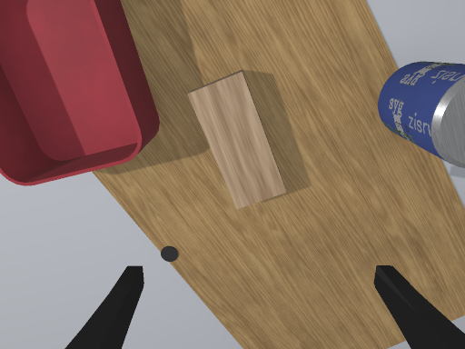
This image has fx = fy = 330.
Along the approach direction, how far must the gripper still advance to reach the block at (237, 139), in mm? Roughly 215 mm ahead of the tips.
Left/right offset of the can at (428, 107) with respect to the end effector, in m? 0.136 m right, approximately.
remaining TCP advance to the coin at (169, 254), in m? Estimated 0.257 m.
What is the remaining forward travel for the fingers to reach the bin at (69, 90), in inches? Looks like 9.8 in.
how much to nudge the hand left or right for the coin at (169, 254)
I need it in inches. Looks like 3.4 in left.
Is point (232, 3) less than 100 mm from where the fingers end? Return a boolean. False
